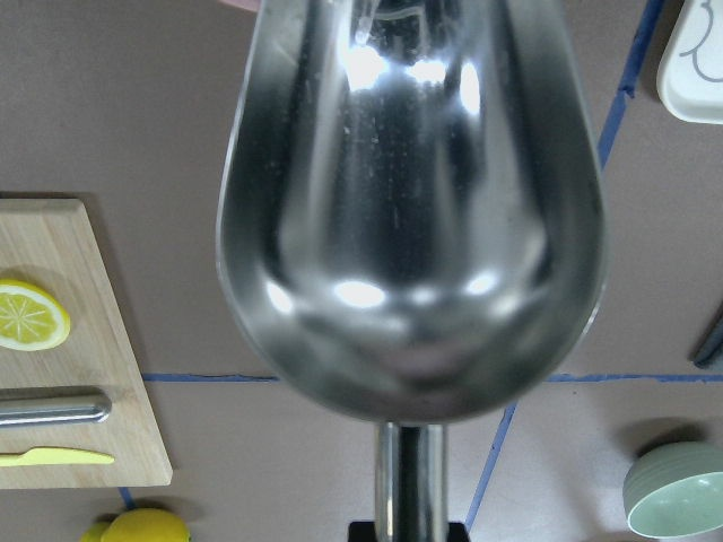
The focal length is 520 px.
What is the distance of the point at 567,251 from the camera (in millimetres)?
126

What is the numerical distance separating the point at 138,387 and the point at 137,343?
0.044m

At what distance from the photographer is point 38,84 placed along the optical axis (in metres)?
0.298

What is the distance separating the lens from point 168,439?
0.514 meters

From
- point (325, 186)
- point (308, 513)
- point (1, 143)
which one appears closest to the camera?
point (325, 186)

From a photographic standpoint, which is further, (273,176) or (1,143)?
(1,143)

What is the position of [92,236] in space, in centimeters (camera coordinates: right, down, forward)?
(-18.5, -2.2, 35.7)

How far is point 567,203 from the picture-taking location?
5.12 inches

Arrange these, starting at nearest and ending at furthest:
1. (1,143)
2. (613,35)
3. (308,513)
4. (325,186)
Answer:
1. (325,186)
2. (613,35)
3. (1,143)
4. (308,513)

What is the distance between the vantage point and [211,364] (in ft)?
1.476

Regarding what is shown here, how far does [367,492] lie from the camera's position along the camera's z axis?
592 mm

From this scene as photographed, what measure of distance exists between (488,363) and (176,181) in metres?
0.283

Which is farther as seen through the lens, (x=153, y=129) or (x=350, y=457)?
(x=350, y=457)

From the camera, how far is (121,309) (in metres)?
0.407

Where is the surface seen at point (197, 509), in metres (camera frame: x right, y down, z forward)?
(-0.190, 0.276, 0.599)

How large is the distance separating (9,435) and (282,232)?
48.9 cm

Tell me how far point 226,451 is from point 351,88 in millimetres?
491

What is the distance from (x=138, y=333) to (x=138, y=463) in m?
0.164

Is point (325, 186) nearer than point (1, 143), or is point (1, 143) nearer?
point (325, 186)

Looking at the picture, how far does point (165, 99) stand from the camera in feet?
1.007

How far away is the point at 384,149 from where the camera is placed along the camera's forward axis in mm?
114

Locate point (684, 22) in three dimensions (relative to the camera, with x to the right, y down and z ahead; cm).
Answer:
(17.5, -13.5, 28.3)

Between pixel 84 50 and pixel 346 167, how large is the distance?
250 mm
